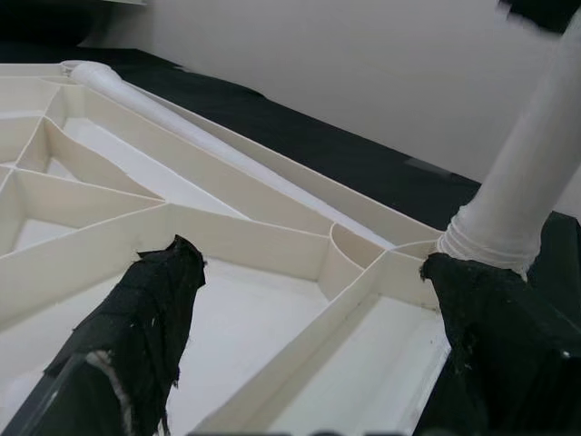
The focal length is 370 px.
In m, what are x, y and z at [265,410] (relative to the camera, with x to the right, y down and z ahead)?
(-0.014, 0.083, 0.159)

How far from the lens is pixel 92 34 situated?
86.1cm

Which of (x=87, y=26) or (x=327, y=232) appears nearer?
(x=327, y=232)

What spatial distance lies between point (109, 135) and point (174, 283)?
350 millimetres

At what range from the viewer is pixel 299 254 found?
238 millimetres

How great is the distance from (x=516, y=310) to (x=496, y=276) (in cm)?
1.1

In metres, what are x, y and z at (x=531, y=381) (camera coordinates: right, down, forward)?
(0.040, 0.028, 0.064)

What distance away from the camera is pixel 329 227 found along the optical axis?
260 mm

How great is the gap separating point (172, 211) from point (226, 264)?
0.160 feet

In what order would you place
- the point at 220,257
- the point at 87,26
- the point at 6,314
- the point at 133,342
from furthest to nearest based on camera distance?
1. the point at 87,26
2. the point at 220,257
3. the point at 6,314
4. the point at 133,342

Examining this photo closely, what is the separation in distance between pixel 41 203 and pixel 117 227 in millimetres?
72

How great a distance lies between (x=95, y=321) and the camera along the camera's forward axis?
63mm

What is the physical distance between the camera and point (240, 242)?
0.785ft

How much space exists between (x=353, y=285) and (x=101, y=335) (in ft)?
0.510

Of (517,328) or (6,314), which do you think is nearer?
(517,328)

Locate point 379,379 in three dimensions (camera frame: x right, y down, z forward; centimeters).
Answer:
(4.1, 8.1, 18.7)

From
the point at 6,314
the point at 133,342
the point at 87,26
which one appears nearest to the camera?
the point at 133,342

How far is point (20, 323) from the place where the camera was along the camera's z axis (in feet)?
0.590

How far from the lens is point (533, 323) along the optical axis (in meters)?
0.065

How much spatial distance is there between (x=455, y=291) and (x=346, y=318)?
0.399ft

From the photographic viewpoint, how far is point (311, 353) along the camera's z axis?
0.596 ft

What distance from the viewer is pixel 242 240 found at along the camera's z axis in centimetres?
23.8

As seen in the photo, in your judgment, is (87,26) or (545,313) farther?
(87,26)
